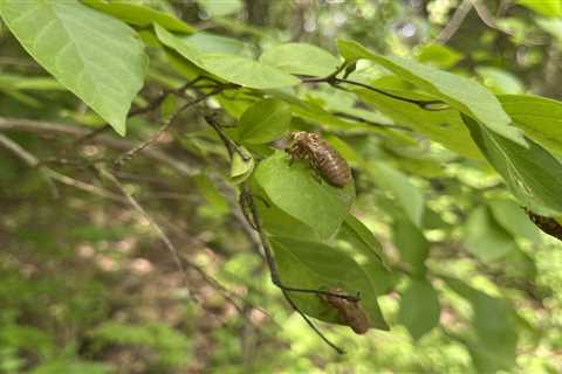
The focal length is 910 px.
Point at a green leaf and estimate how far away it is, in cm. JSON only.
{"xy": [443, 89], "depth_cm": 27.3}
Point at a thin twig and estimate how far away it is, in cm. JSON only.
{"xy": [275, 269], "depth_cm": 33.7}
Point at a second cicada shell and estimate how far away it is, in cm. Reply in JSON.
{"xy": [348, 312], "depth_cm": 33.8}
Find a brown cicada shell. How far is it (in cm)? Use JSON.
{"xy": [320, 157], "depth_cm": 31.6}
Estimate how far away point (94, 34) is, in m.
0.321
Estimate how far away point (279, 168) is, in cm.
31.2
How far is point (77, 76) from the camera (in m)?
0.300
